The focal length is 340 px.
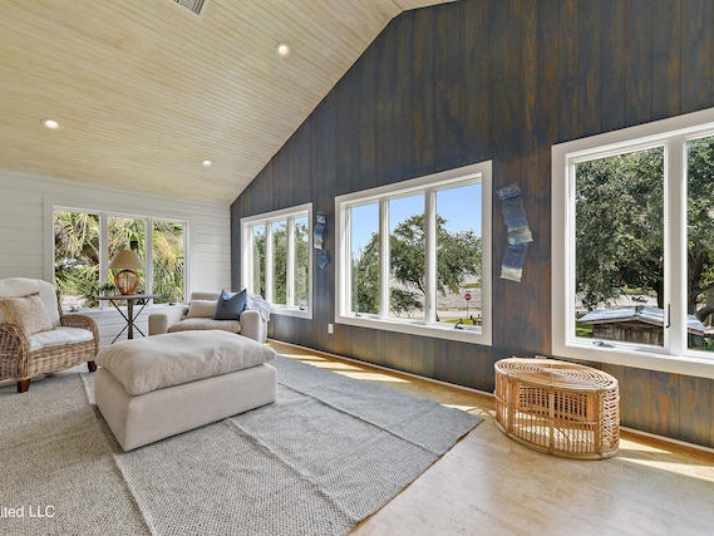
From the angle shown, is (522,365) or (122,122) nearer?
(522,365)

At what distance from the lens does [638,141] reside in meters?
2.32

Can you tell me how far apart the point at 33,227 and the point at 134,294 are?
1.39 metres

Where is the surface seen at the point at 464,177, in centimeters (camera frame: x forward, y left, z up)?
(311, -98, 82)

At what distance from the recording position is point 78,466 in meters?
1.76

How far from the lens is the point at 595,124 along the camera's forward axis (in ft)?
8.05

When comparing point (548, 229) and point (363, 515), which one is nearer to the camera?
point (363, 515)

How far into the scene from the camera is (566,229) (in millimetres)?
2580

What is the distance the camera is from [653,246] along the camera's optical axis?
7.74ft

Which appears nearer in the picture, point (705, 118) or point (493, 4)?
point (705, 118)

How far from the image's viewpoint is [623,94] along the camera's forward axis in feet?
7.70

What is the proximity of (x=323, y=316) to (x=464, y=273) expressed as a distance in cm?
194

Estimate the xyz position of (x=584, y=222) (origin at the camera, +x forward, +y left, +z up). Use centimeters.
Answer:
(260, -170, 34)

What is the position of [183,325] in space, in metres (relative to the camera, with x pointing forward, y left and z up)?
(3.95, 2.06, -0.69)

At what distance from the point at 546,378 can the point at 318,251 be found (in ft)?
9.65

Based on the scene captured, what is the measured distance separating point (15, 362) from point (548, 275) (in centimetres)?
443

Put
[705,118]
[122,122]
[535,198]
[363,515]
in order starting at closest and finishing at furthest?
1. [363,515]
2. [705,118]
3. [535,198]
4. [122,122]

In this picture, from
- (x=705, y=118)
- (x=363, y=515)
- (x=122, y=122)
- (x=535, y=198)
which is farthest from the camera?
(x=122, y=122)

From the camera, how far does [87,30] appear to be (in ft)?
9.25

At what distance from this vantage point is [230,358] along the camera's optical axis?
7.85 feet

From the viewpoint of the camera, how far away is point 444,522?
57.8 inches

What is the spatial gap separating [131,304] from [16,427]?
2401mm

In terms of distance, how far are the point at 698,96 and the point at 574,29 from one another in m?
0.94
